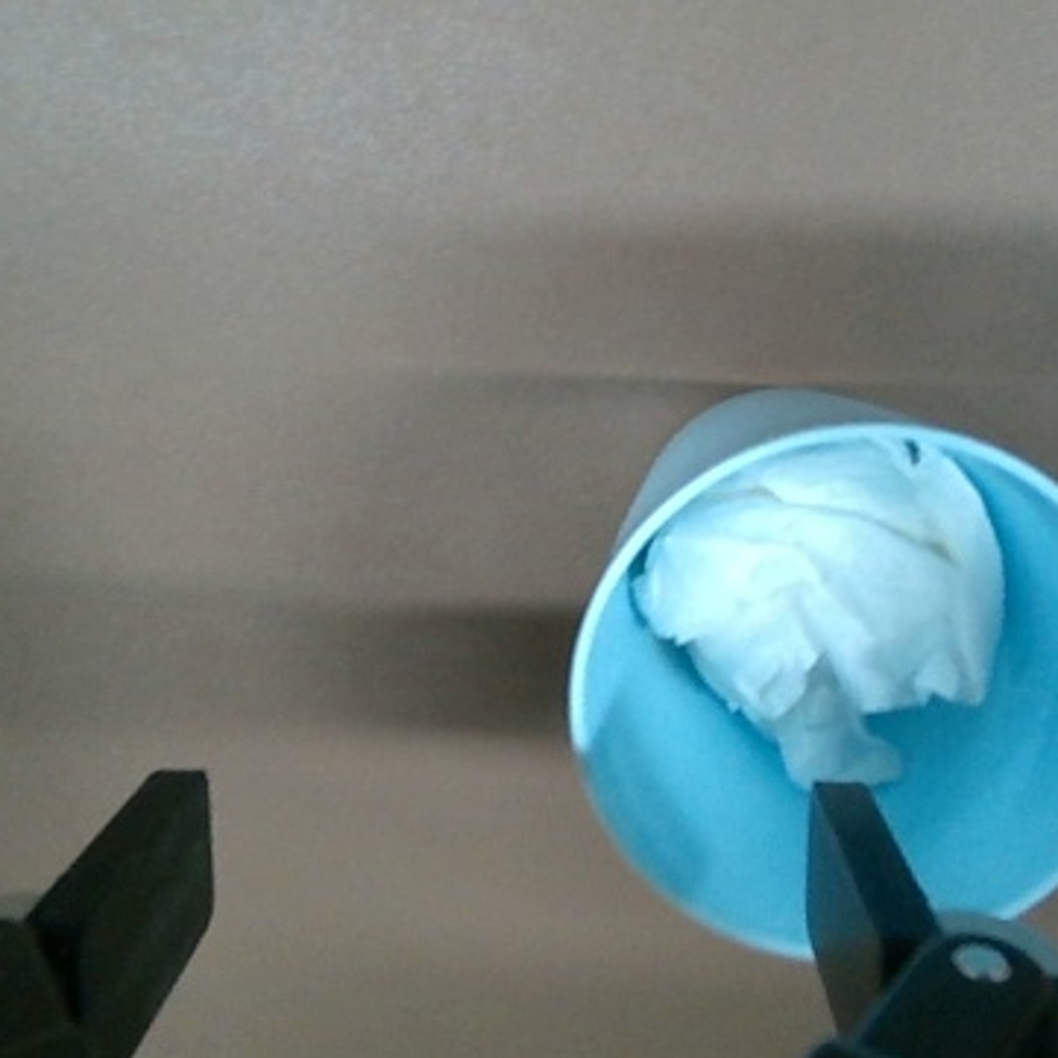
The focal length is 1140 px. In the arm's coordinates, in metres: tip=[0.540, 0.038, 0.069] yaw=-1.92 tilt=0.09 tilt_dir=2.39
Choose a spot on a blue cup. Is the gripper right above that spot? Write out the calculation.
Blue cup: at (1012, 789)
Spot straight below the gripper: (544, 661)
Gap right in the image ≈ 0.075 m
Gap up in the image ≈ 0.004 m
Image right, in the arm's axes = (cos(yaw), sin(yaw)) = (cos(-1.92), sin(-1.92)) = (-0.342, -0.940)
Image up, in the arm's axes = (-sin(yaw), cos(yaw)) = (0.940, -0.342)
Move = gap right * image right + gap up * image up = 0.075 * (-0.342, -0.940) + 0.004 * (0.940, -0.342) = (-0.022, -0.072) m
New position = tip + move = (0.540, 0.038) + (-0.022, -0.072) = (0.518, -0.034) m
Distance to move = sqrt((-0.022)^2 + (-0.072)^2) = 0.075 m
Lined up (within 0.02 m)? 0.075 >= 0.02, so no
